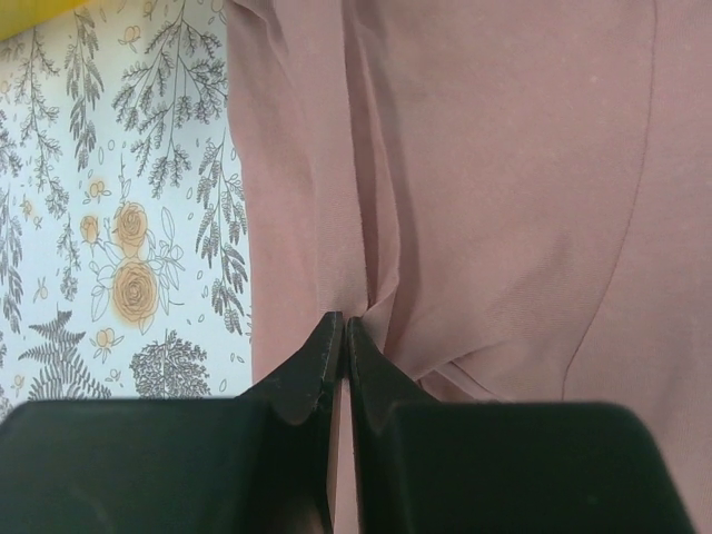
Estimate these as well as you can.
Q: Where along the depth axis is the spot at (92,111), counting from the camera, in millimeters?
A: 284 mm
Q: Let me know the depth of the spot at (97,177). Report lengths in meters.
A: 0.283 m
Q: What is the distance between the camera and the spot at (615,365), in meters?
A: 0.154 m
